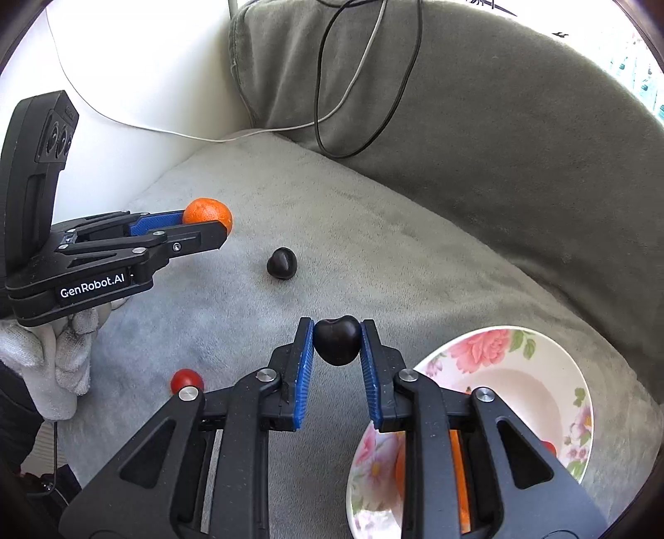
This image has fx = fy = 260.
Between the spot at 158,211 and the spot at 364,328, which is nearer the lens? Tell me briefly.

The spot at 364,328 is closer to the camera.

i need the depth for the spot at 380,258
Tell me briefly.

Close to 7.7 inches.

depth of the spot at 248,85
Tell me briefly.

That's 10.7 inches.

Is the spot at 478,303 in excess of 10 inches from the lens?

No.

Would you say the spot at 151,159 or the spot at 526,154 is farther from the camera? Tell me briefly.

The spot at 151,159 lies farther out.

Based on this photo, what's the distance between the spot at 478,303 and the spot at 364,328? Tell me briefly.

Around 4.4 inches.

